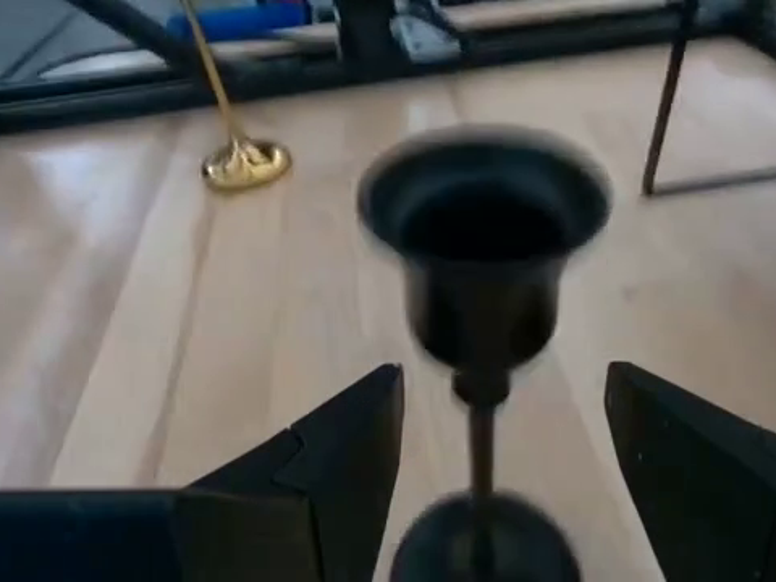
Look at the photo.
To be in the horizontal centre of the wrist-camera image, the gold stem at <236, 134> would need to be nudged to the right.
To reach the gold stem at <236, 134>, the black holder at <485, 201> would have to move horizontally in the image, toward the left.
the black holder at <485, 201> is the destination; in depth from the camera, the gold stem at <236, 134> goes closer
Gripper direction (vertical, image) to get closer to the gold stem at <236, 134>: up.
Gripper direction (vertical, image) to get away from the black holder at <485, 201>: down.
